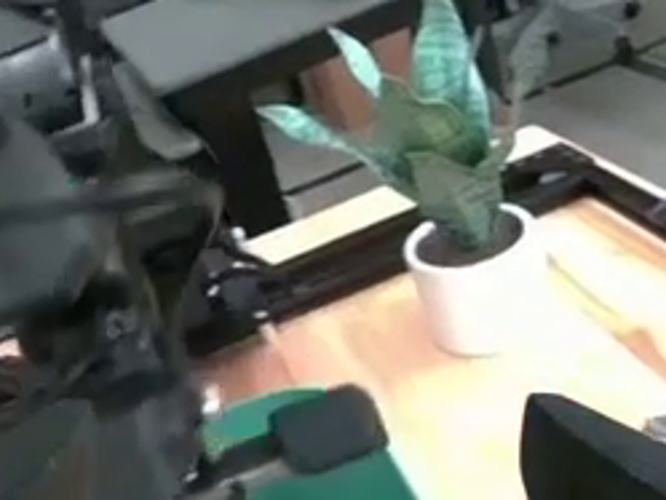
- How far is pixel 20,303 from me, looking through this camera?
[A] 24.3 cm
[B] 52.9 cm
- A
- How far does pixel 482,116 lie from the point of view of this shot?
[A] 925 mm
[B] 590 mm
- B
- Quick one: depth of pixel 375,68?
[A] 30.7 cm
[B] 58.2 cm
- B
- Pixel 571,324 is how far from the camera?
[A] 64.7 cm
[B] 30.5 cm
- A
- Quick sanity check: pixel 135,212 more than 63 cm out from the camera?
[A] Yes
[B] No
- B
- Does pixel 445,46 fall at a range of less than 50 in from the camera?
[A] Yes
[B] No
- A
